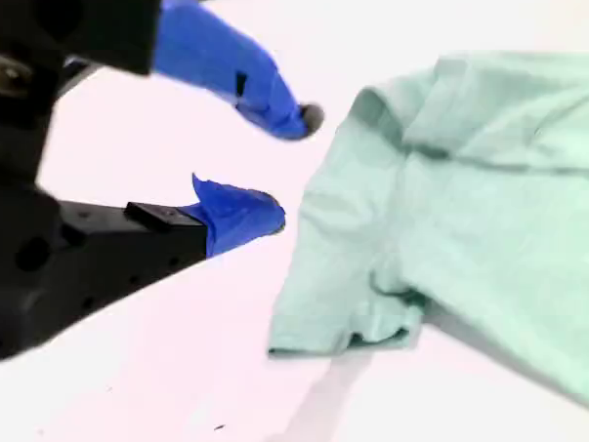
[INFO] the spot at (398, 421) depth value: 13.5cm
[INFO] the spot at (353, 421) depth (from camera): 14.3cm
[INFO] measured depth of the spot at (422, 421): 13.1cm
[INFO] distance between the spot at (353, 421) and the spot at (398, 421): 1.6cm
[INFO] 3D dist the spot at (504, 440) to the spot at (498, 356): 2.5cm
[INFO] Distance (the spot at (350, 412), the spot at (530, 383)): 5.8cm
